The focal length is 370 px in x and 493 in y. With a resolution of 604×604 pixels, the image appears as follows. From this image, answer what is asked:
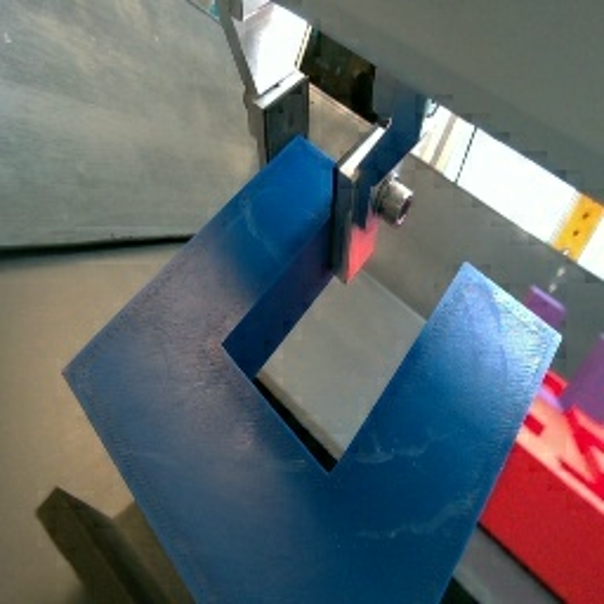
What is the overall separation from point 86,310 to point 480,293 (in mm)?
208

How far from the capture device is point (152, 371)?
99 millimetres

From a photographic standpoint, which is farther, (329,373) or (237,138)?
(237,138)

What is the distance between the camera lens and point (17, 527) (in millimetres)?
124

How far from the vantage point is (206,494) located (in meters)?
0.09

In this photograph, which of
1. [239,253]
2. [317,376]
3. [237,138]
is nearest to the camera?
[239,253]

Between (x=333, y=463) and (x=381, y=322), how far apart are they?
12.42 inches

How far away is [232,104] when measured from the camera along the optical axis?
45.1 cm

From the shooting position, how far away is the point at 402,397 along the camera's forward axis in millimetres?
95

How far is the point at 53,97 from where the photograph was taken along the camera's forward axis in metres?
0.25

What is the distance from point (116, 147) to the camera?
0.945 feet

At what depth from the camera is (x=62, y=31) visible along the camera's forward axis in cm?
26.6

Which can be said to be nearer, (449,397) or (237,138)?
(449,397)

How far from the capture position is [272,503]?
8.4 cm

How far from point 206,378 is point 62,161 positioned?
21.9 centimetres

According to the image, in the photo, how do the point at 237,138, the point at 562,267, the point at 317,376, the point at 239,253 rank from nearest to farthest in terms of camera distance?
1. the point at 239,253
2. the point at 317,376
3. the point at 237,138
4. the point at 562,267

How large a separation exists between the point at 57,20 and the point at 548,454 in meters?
0.41

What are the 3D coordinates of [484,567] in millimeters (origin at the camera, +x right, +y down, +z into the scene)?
(115, 121, 221)

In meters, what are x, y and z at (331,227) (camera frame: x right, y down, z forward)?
(0.012, -0.019, 0.123)

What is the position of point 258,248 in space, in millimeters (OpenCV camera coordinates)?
(-12, -13, 117)

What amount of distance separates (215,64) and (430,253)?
0.35 metres

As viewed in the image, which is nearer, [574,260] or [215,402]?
[215,402]

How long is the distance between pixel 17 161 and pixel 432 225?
48.4 centimetres
